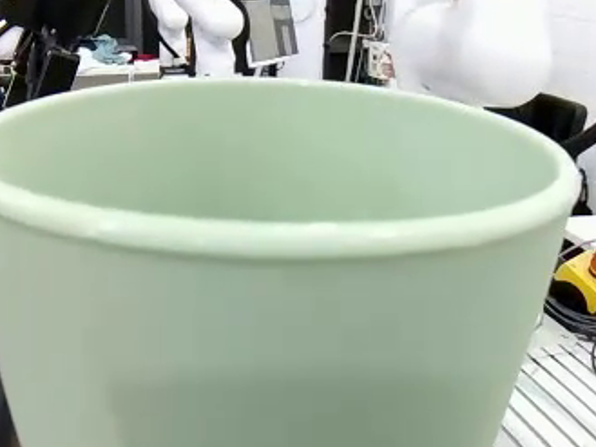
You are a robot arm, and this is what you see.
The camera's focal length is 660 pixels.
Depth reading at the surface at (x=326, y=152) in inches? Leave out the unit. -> 4.9
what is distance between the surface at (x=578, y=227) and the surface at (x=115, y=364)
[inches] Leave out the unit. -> 47.1
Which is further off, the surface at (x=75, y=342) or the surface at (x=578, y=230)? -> surface at (x=578, y=230)
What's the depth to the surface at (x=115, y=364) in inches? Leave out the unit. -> 2.4
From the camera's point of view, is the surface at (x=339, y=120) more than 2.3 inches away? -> yes
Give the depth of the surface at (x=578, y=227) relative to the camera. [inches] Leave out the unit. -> 44.5
